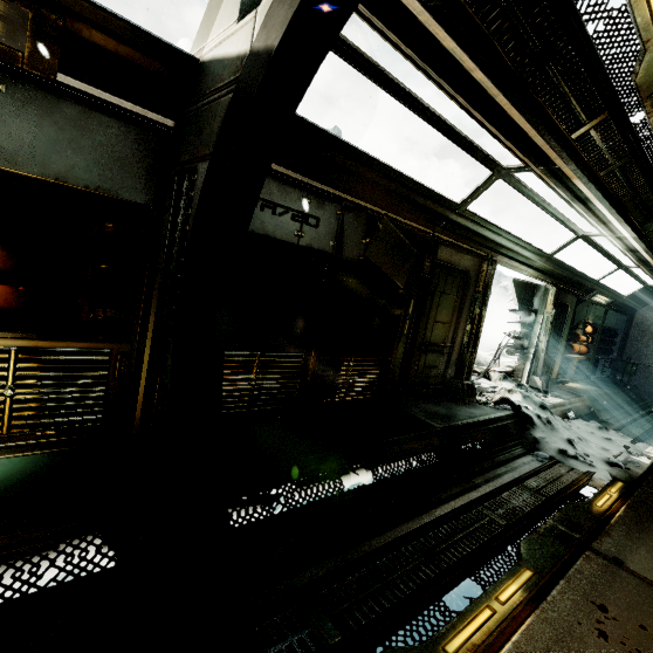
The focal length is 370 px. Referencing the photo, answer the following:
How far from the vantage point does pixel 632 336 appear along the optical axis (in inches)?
579

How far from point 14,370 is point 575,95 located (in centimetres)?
515

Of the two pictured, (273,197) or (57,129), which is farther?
(273,197)

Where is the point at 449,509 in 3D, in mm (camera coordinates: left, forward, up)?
(-1380, 4094, -2017)

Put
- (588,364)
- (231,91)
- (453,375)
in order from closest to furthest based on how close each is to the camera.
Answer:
(231,91) < (453,375) < (588,364)

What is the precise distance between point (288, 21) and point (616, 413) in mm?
13083

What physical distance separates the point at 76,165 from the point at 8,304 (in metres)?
1.14

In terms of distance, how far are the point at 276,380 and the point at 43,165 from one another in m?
2.86

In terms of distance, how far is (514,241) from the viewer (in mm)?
6572

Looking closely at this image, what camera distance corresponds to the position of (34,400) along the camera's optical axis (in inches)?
125

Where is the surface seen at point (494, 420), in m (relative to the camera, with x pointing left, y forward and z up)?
(-2.92, 6.33, -1.61)

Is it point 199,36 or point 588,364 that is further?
point 588,364

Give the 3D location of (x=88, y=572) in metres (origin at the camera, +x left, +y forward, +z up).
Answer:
(1.47, 2.42, -1.53)

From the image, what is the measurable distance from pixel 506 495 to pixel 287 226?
13.8 feet

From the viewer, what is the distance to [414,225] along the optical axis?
5.29 meters

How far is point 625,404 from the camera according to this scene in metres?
12.0

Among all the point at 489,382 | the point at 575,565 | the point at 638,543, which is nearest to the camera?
the point at 575,565

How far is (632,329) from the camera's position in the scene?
14707 millimetres

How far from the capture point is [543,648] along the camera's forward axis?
2.57 meters

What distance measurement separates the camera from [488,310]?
2353 centimetres

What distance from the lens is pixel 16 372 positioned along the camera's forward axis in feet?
9.70

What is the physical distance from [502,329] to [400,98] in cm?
2083

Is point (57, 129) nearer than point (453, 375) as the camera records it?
Yes
